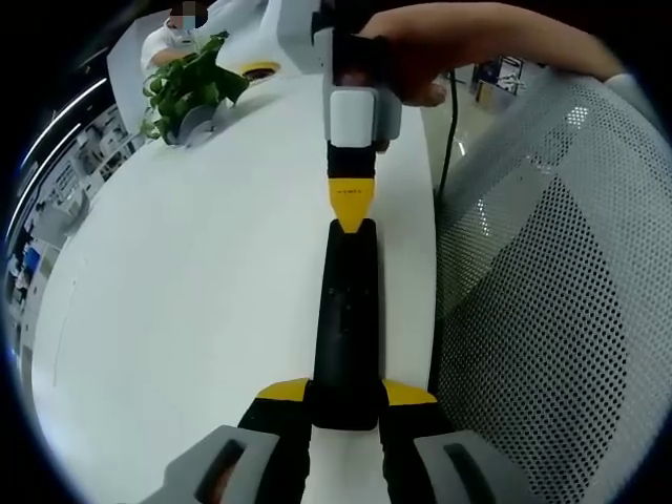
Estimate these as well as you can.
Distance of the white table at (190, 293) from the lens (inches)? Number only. 6.2
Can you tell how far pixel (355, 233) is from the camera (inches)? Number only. 6.2
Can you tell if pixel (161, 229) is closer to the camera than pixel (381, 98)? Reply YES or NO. NO.
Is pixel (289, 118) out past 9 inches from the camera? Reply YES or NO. YES.
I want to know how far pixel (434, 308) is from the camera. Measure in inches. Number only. 5.6
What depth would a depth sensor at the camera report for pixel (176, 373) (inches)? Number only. 4.7
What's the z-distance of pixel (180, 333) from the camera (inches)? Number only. 5.4
